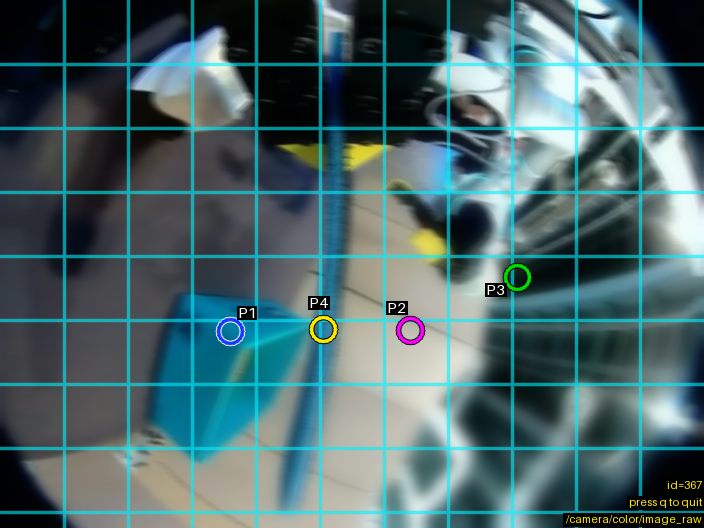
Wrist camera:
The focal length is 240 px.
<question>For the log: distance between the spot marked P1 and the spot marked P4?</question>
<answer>0.28 m</answer>
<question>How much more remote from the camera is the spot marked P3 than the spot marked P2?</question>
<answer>3.87 m</answer>
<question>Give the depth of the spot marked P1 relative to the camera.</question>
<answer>0.29 m</answer>
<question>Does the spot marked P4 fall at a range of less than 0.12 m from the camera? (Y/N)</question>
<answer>Y</answer>
